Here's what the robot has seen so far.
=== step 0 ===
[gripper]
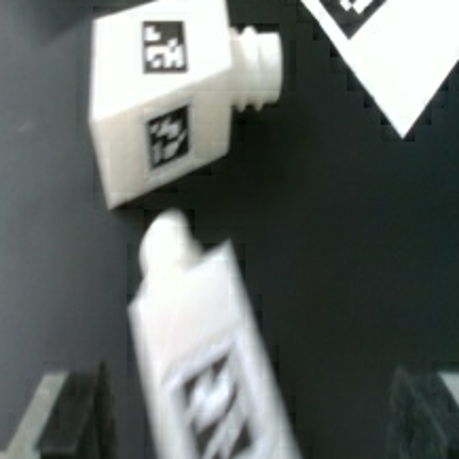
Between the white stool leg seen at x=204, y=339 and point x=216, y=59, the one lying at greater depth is point x=216, y=59.
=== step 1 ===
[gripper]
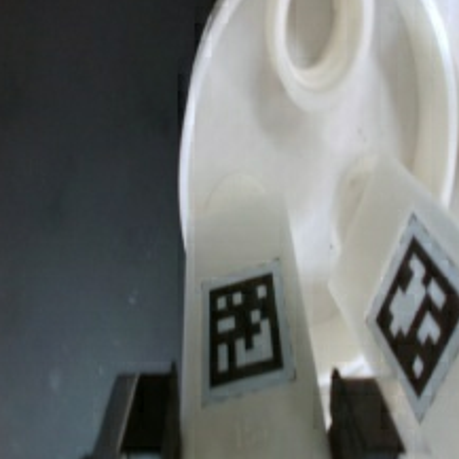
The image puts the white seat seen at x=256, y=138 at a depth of 141 millimetres.
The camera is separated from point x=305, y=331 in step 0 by 153 millimetres.
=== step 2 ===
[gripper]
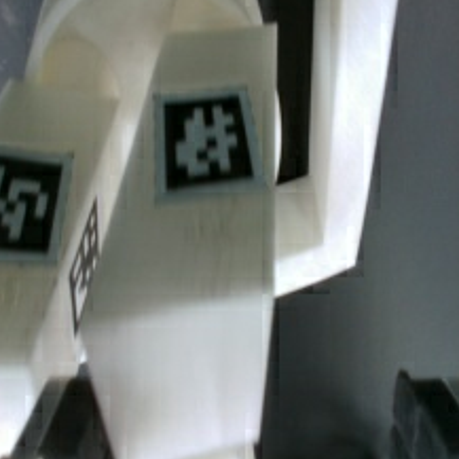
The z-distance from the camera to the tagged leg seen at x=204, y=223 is 71 millimetres.
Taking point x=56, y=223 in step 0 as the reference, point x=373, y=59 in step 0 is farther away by 60 millimetres.
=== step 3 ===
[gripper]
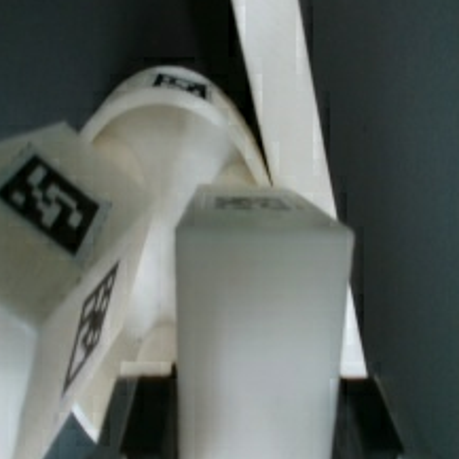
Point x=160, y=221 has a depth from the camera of 157 millimetres.
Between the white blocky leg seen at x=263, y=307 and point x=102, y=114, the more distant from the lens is point x=102, y=114.
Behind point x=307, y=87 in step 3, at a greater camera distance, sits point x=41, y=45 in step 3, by 22 millimetres.
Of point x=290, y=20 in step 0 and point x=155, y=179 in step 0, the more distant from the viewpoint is point x=290, y=20 in step 0.
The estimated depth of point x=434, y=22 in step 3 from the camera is 148 millimetres.
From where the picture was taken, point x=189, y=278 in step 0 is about 117 millimetres away.
